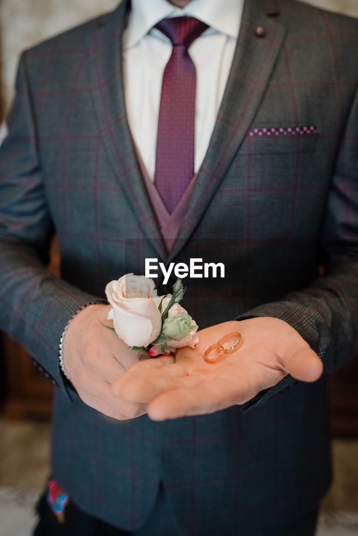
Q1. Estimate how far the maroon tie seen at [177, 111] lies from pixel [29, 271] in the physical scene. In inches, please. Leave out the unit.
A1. 10.8

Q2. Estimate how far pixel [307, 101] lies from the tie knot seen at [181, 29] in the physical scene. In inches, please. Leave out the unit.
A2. 7.2

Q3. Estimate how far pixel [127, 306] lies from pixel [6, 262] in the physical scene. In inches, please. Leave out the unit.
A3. 11.9

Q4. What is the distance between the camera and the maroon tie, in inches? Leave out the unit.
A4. 31.5

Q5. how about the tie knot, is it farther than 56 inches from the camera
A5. no

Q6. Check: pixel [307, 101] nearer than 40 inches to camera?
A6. yes

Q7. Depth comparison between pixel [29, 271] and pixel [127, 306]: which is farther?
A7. pixel [29, 271]

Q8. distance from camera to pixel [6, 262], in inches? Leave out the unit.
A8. 32.3

